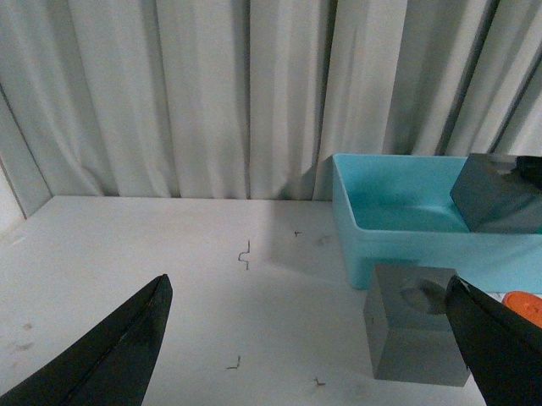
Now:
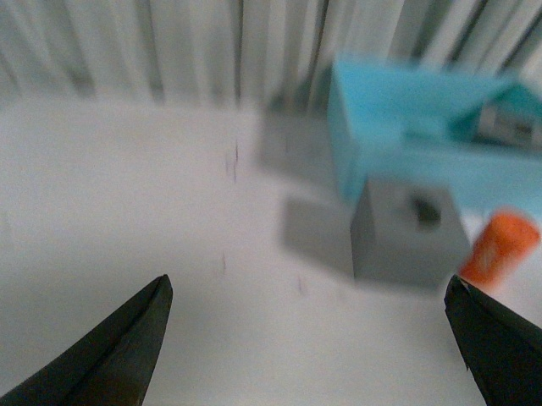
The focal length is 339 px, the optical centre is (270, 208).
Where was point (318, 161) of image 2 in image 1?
[326, 248]
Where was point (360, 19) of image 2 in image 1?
[354, 122]
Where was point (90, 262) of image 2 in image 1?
hidden
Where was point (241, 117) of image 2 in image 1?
[251, 209]
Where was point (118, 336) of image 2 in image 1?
on the gripper
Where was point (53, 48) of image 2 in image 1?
[85, 158]
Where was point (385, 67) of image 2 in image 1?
[381, 160]
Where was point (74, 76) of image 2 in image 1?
[101, 180]
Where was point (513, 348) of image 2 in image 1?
on the gripper
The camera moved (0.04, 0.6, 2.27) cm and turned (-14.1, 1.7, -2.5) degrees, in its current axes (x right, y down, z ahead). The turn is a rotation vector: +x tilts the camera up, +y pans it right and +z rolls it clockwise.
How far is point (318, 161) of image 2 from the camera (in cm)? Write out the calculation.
Same point in image 1: (326, 248)
Lens distortion: small
Corrected for the turn = (326, 248) rotated by (14.1, -1.7, 2.5) degrees = (316, 166)
Shift in y = 166 − 161 = 5 px, too small to triangulate
Depth ≈ 57.0 cm
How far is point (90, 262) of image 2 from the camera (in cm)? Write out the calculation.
Same point in image 1: hidden, so can't triangulate
Depth ≈ 39.4 cm
